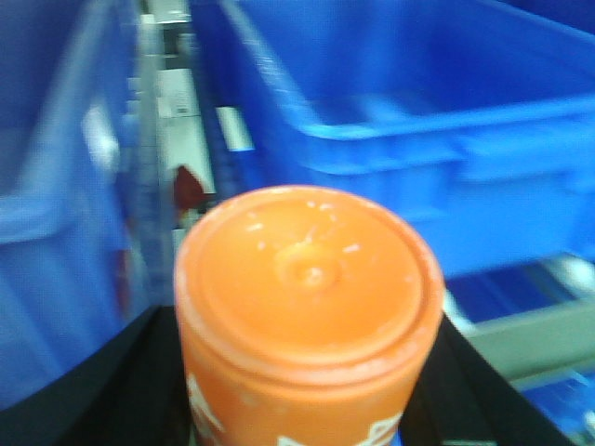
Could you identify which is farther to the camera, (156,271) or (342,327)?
(156,271)

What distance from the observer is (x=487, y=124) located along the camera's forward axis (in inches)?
12.21

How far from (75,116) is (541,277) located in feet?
1.402

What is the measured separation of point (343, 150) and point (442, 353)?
0.732 ft

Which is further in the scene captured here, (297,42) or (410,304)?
(297,42)

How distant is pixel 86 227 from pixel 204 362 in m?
0.262

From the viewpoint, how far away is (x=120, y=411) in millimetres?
78

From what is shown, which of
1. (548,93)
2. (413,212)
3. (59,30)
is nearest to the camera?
(413,212)

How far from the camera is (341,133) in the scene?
29.1cm

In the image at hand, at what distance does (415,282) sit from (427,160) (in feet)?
0.831

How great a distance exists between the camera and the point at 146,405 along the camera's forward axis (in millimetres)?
81

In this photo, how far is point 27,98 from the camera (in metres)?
0.595

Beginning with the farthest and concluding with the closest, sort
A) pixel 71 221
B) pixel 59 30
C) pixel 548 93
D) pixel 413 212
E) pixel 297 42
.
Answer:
pixel 297 42, pixel 59 30, pixel 548 93, pixel 413 212, pixel 71 221

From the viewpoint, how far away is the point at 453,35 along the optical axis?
63.8 cm

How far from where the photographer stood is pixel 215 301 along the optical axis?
2.99 inches

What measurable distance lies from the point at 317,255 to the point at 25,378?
10.06 inches

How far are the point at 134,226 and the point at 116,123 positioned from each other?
0.122m

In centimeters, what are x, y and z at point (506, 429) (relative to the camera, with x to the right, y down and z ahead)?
(3.3, 3.4, 7.0)

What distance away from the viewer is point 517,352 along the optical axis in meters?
0.379

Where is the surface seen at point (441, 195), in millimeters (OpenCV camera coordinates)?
(116, -5, 346)

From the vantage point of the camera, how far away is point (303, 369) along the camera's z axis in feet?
0.228

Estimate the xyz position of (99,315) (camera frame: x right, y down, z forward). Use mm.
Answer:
(-124, 75, 308)
